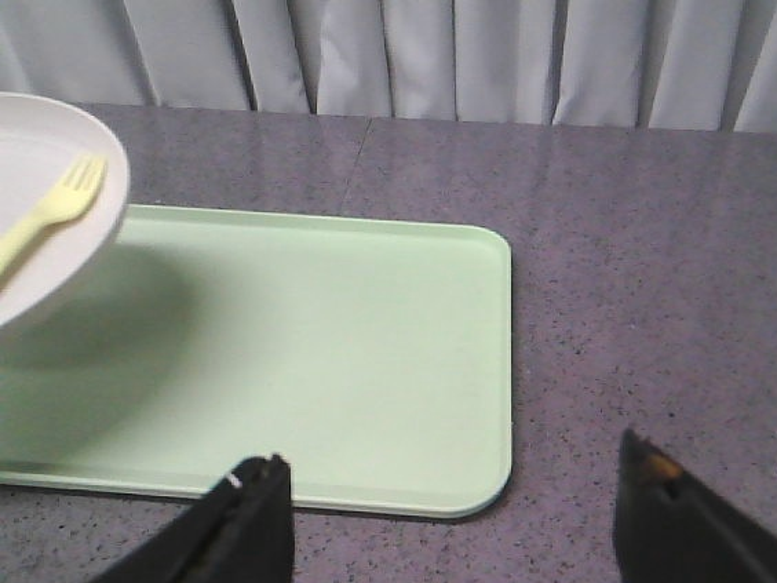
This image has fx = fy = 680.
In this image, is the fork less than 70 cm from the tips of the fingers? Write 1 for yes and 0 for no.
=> 1
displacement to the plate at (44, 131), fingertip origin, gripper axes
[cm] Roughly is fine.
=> left 24 cm, up 3 cm and forward 33 cm
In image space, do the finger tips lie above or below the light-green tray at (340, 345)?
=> below
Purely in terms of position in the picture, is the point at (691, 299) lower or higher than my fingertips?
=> higher
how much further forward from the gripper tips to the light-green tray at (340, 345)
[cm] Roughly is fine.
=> 30 cm
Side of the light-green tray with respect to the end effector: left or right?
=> left
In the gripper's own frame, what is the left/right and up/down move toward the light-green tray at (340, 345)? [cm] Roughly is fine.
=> left 7 cm and down 10 cm
